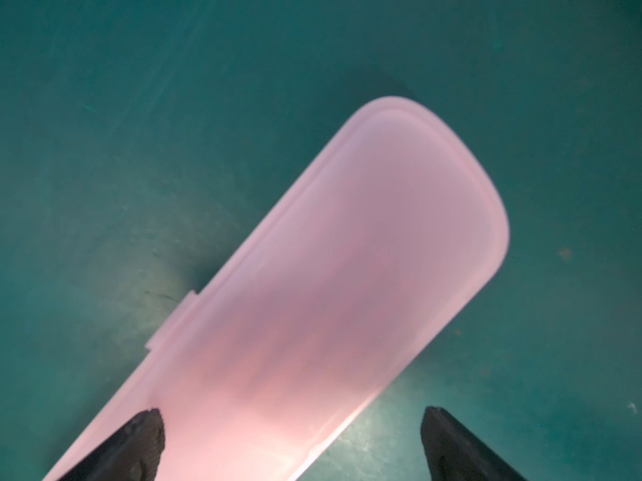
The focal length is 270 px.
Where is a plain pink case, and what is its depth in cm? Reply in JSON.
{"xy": [377, 246], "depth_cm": 10.5}
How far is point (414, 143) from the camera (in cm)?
9.9
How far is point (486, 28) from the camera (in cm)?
9.5
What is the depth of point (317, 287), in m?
0.106
